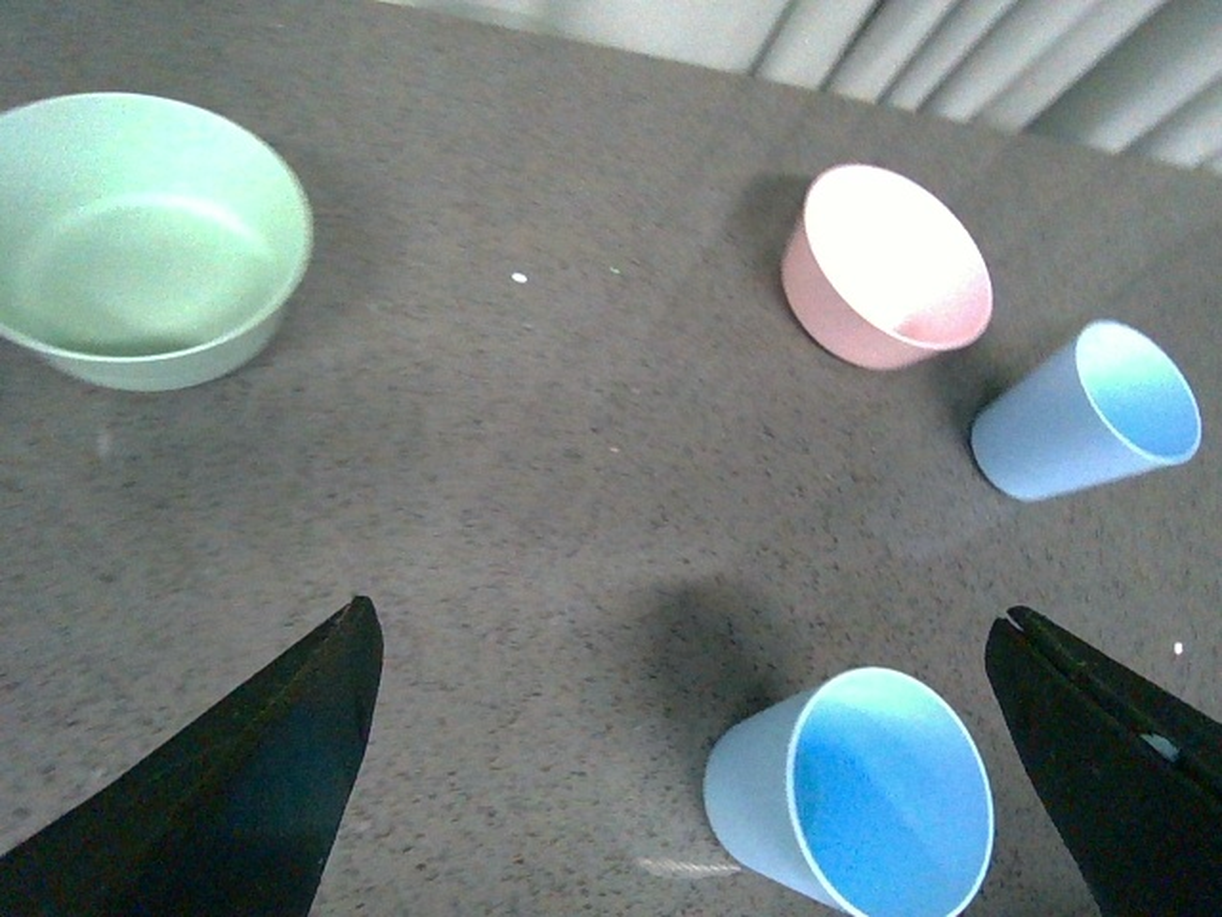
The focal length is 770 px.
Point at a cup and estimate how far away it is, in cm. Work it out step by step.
Position in the image: (846, 793)
Edges: (705, 791), (990, 791)
Apparent size = 990 - 705 = 285 px
Real size ≈ 9.8 cm
Depth = focal length · real size / apparent size = 770 · 9.8 / 285 = 26.5 cm
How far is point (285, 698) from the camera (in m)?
0.078
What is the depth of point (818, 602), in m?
0.352
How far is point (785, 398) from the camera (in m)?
0.399
